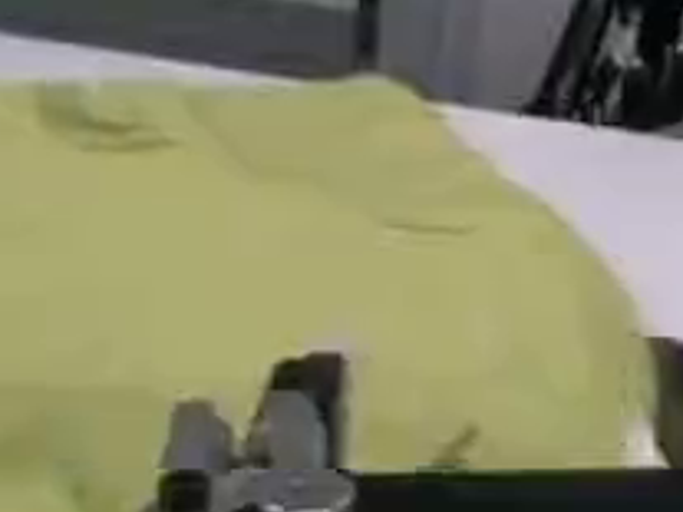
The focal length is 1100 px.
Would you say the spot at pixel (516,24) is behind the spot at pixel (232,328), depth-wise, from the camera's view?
yes
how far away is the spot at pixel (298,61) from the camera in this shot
1.368 m
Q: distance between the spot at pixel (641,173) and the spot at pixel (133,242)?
0.225 m
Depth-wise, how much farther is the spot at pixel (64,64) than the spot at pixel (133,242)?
0.147 m
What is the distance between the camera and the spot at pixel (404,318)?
0.360 m
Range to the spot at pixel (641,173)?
0.479 m
